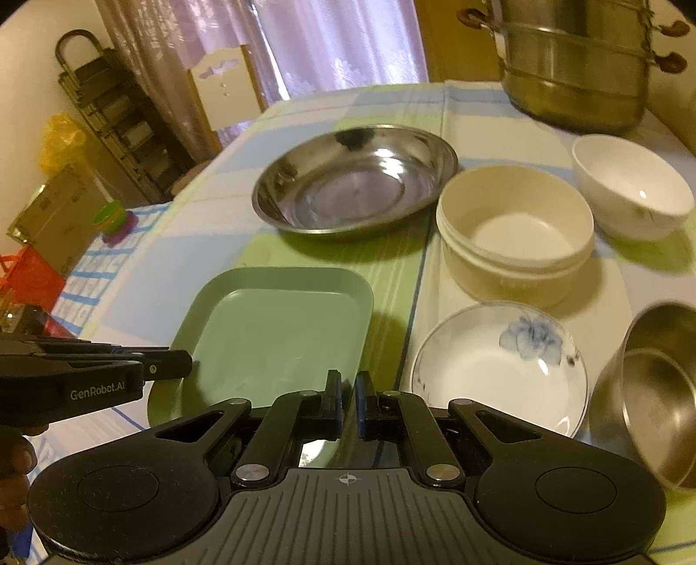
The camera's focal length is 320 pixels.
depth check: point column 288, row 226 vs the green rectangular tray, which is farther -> Point column 288, row 226.
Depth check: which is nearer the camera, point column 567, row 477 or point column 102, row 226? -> Point column 567, row 477.
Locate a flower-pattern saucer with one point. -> column 500, row 365
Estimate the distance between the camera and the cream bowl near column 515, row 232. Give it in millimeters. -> 246 millimetres.
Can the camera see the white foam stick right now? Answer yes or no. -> No.
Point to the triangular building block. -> The camera can't see the triangular building block from here.
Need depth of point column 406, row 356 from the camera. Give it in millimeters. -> 208 millimetres.
